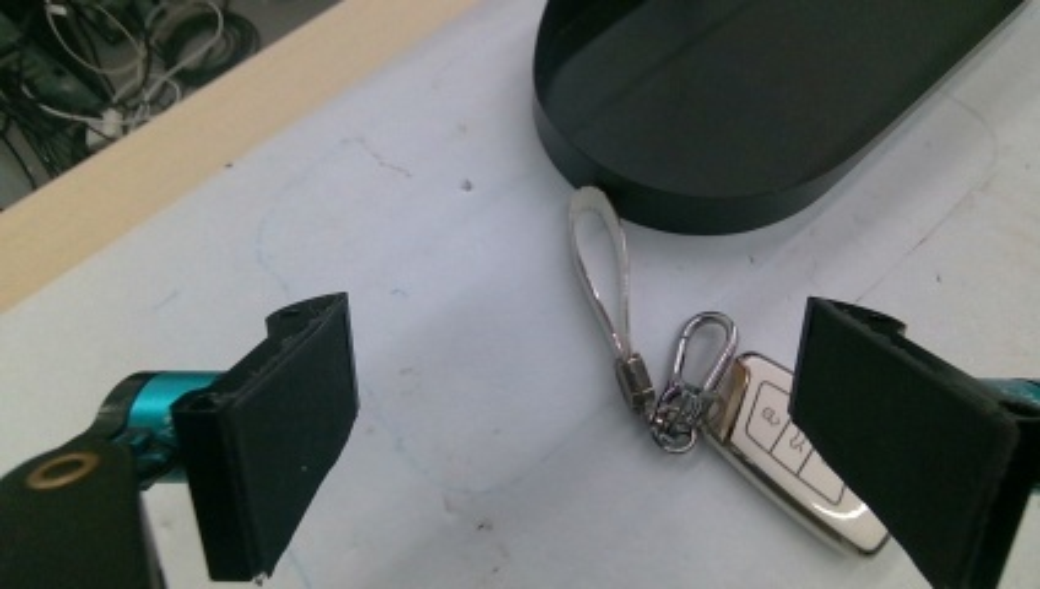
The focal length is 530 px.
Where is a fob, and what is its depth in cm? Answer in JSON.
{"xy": [756, 435], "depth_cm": 17.8}
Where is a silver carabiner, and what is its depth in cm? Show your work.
Location: (683, 401)
Edge pixels: (665, 450), (718, 316)
Span in the image = √((718 − 665)² + (450 − 316)²) = 144 px
Physical span ≈ 5.6 cm
Distance from the camera = focal length × physical span ÷ span in the image = 530 × 5.6 ÷ 144 = 20.6 cm
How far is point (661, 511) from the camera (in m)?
0.185
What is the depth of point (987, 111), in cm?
23.4
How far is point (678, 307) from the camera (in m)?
0.213
